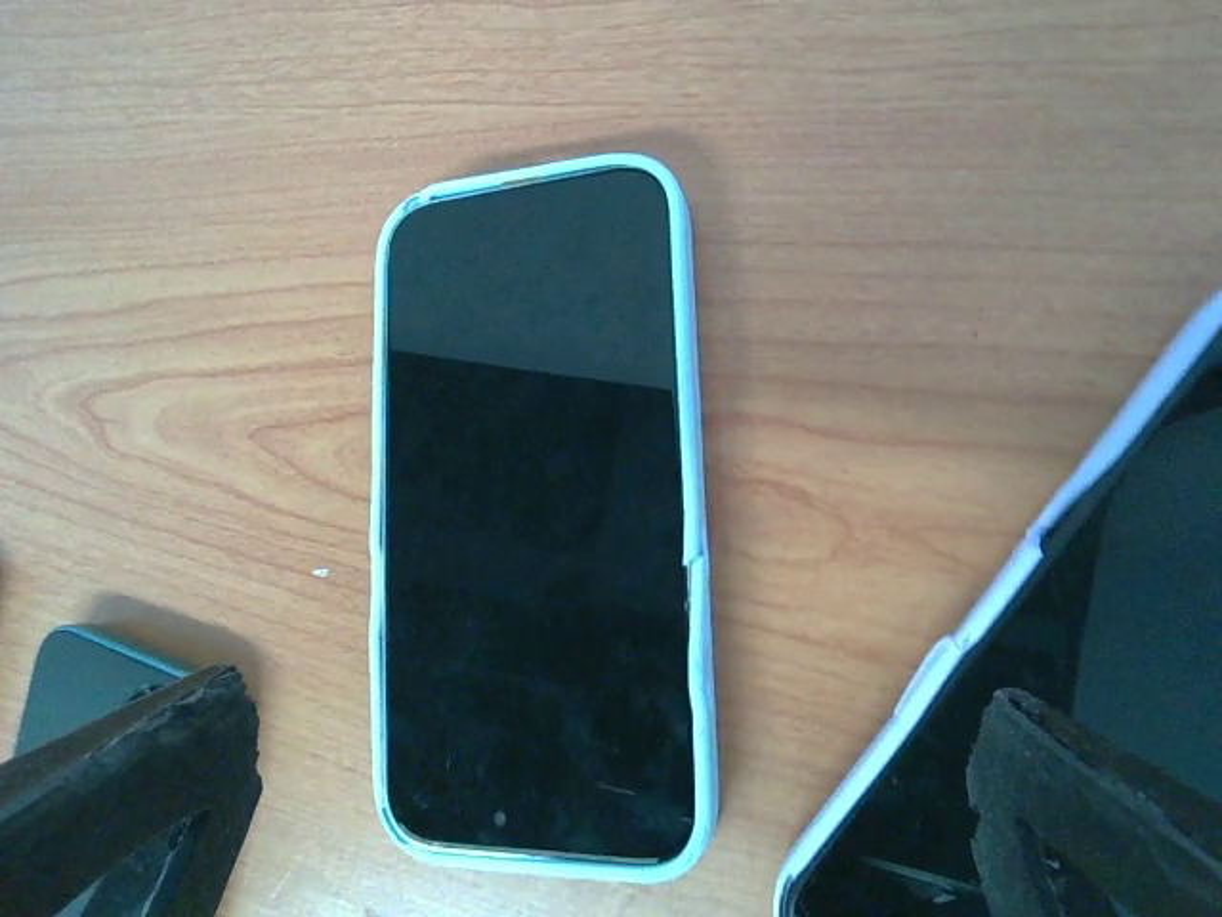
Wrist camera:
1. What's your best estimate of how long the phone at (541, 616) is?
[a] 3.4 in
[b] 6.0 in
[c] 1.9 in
b
